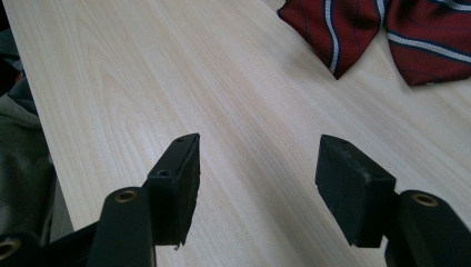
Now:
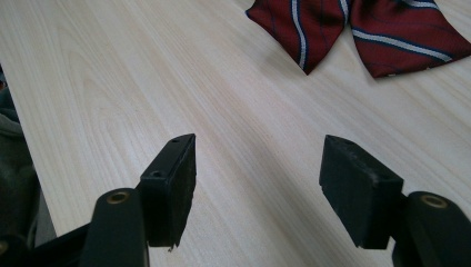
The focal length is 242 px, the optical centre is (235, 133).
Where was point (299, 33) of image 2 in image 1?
[332, 36]
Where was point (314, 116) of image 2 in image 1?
[344, 123]
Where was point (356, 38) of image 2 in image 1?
[391, 42]
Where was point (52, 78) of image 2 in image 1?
[71, 72]
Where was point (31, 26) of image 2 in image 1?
[50, 17]
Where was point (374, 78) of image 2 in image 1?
[410, 86]
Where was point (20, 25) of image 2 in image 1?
[39, 16]
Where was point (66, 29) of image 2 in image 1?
[85, 22]
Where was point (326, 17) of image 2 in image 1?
[360, 19]
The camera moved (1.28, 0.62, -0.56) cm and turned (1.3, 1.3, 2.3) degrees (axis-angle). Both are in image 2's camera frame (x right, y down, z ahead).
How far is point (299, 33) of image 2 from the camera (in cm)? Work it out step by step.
Match in image 1: (332, 36)
Lens distortion: small
Without the rotation = (332, 36) rotated by (-1.3, -1.3, -2.3) degrees = (321, 39)
Parallax in x = 321 - 299 = 22 px
Pixels from centre = 321 - 235 = 86 px
Depth = (focal length × move right - pixels from centre × move ahead) / parallax = (242 × 1.28 - 86 × (-0.56)) / 22 = (309.76 - (-48.16)) / 22 = 357.92 / 22 = 16.3 cm
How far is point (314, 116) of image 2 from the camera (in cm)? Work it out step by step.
Match in image 1: (344, 123)
Lens distortion: small
Without the rotation = (344, 123) rotated by (-1.3, -1.3, -2.3) degrees = (337, 124)
Parallax in x = 337 - 314 = 23 px
Pixels from centre = 337 - 235 = 102 px
Depth = (focal length × move right - pixels from centre × move ahead) / parallax = (242 × 1.28 - 102 × (-0.56)) / 23 = (309.76 - (-57.12)) / 23 = 366.88 / 23 = 16.0 cm
